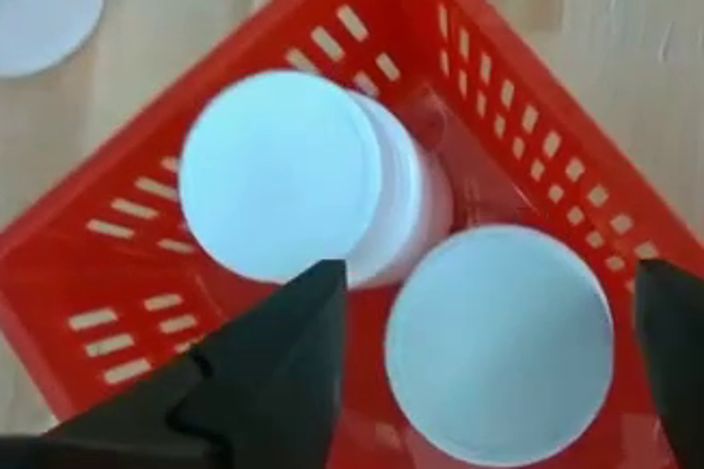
Prompt: If this photo were placed immediately to the left of another photo, would the red basket at pixel (106, 292) be closer to the join than to this photo's outer edge?
Response: no

Prompt: Nudging the white cap at pixel (499, 323) so it sits nearer the image's vertical centre line means moving it which way, right or left?
Response: left

